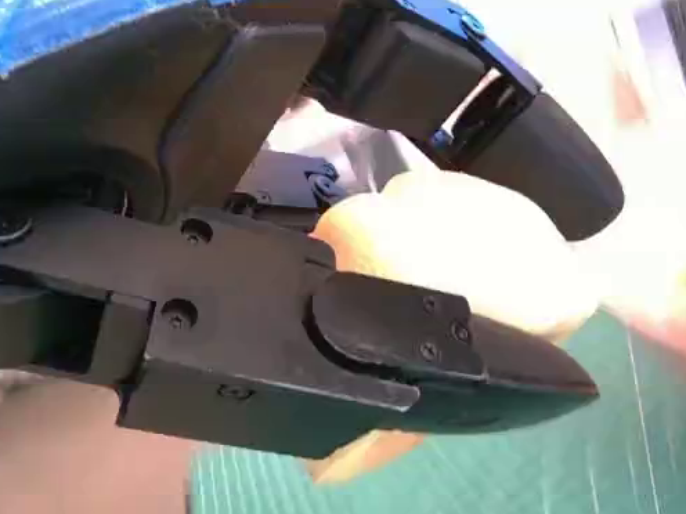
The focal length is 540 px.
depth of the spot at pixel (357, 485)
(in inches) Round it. 13 inches
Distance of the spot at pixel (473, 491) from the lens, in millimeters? 282 millimeters
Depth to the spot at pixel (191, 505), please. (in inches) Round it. 15 inches
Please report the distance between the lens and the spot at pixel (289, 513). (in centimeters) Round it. 33 centimeters
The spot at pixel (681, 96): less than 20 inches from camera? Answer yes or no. no
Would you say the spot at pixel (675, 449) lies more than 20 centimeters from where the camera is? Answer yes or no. yes
